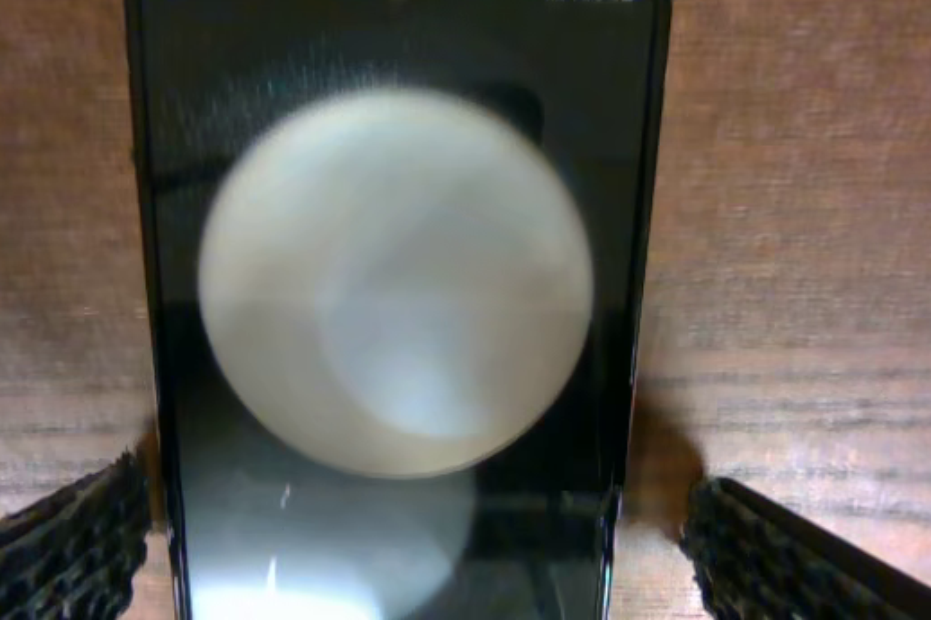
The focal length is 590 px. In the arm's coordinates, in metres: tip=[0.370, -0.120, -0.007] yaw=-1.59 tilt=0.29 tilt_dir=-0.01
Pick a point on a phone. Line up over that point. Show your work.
Phone: at (308, 540)
Going straight down, the gripper lands at: (424, 498)
Offset right in the image ≈ -0.020 m
Offset up in the image ≈ -0.008 m
Image right, in the arm's axes = (cos(yaw), sin(yaw)) = (cos(-1.59), sin(-1.59)) = (-0.019, -1.000)
Image up, in the arm's axes = (-sin(yaw), cos(yaw)) = (1.000, -0.019)
Move = offset right × image right + offset up × image up = -0.020 × (-0.019, -1.000) + (-0.008) × (1.000, -0.019) = (-0.008, 0.020) m
Target = tip + move = (0.370, -0.120) + (-0.008, 0.020) = (0.362, -0.100) m
Distance to move = √((-0.008)² + 0.020²) = 0.022 m
Lined up to begin with (within 0.02 m)? 0.022 ≥ 0.02, so no
